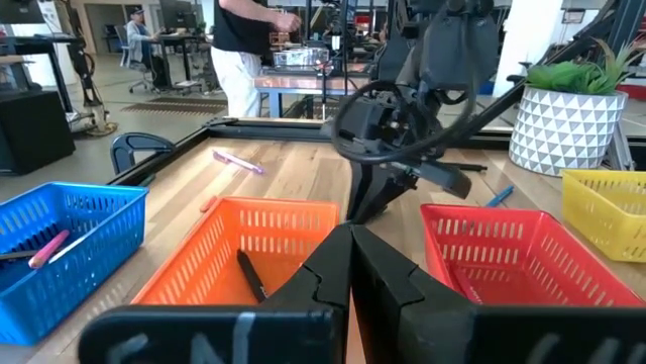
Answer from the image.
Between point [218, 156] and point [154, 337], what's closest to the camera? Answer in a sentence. That's point [154, 337].
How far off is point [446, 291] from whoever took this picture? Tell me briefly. 6.3 centimeters.
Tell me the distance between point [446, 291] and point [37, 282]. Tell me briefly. Roughly 26.5 centimeters.
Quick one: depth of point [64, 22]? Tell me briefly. Approximately 357.3 centimeters.
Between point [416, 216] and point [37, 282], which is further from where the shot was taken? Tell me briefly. Point [416, 216], I'd say.
